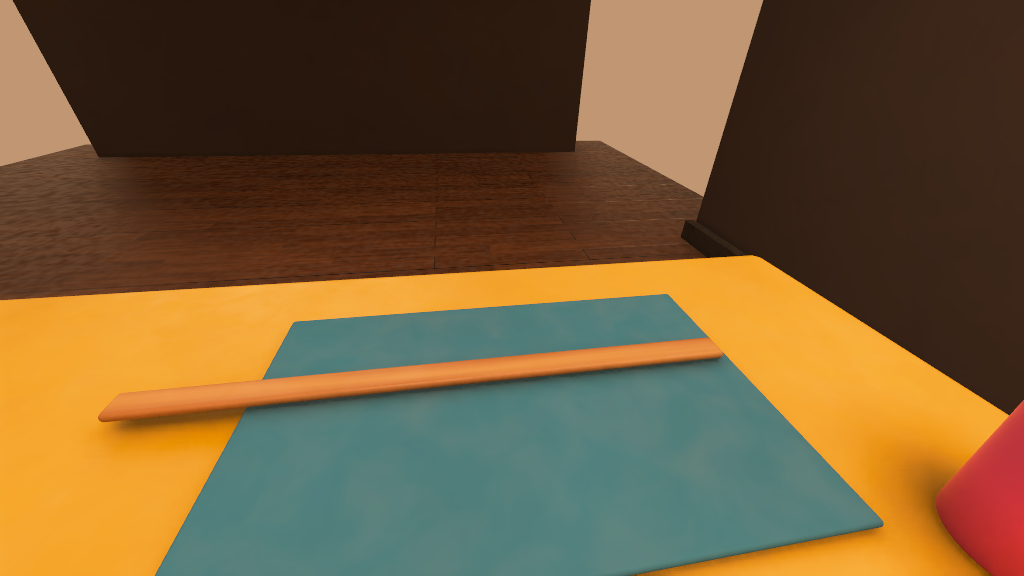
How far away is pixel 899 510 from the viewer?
23.0cm

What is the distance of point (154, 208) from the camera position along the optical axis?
2.706 m

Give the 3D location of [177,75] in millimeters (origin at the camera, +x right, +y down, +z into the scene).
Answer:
(-3289, -2089, 3643)

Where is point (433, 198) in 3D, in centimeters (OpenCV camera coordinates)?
(-64.3, -73.3, 303.6)

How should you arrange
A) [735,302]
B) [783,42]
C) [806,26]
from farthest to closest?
1. [783,42]
2. [806,26]
3. [735,302]

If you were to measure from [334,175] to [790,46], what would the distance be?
3.490 m

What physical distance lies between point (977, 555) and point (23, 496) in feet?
1.819

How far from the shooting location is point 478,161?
4128 millimetres

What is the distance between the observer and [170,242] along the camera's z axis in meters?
2.242

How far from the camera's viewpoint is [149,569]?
0.195 metres

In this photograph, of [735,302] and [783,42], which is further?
[783,42]

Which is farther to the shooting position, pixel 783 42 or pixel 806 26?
pixel 783 42

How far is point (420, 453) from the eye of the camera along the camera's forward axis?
9.71 inches

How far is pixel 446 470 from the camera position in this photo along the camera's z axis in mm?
237

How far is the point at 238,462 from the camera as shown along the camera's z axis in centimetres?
23.8

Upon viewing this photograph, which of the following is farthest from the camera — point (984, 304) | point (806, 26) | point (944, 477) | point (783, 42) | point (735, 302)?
point (783, 42)

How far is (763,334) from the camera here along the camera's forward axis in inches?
14.81

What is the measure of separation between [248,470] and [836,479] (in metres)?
0.375

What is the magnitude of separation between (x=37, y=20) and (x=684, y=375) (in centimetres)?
581.2

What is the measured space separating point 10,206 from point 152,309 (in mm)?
4014

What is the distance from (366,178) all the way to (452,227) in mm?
1472

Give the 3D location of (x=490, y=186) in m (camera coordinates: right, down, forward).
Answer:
(-0.194, -0.918, 3.350)
